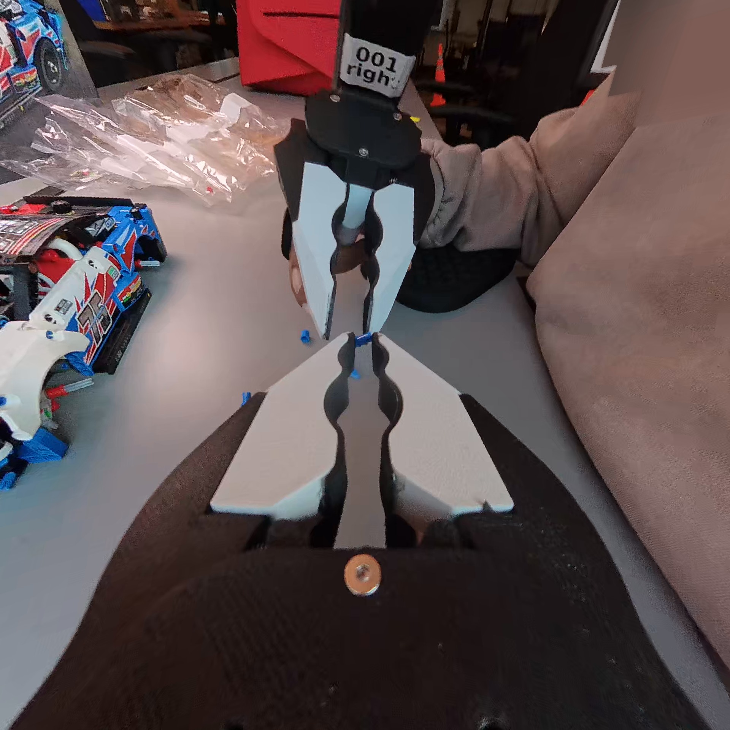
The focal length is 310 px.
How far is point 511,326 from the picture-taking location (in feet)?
0.969

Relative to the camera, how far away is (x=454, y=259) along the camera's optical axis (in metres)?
0.331

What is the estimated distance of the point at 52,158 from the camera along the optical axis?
1.377 ft

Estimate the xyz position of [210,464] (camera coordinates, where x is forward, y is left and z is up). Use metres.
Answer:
(0.073, 0.037, -0.024)

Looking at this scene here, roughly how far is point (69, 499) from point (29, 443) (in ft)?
0.119

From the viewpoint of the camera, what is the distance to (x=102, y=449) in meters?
0.185

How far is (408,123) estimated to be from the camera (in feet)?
0.647

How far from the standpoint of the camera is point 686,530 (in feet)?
0.496

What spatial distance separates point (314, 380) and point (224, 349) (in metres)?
0.176

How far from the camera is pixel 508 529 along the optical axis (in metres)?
0.060

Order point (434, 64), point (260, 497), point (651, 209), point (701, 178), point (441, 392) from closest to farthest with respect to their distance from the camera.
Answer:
point (260, 497), point (441, 392), point (701, 178), point (651, 209), point (434, 64)

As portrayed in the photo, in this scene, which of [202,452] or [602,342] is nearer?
[202,452]

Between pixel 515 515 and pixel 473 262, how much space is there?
1.028ft

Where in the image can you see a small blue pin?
(365, 338)

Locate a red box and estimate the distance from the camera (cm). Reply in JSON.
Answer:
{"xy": [288, 43], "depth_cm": 69.3}

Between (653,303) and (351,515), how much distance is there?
0.224 meters

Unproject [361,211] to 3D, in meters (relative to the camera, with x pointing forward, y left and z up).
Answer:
(0.210, 0.002, 0.105)

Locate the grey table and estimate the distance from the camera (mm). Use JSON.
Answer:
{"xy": [221, 355], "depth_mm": 243}

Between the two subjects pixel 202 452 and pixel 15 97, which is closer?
pixel 202 452

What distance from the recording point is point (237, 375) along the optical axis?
23.0cm
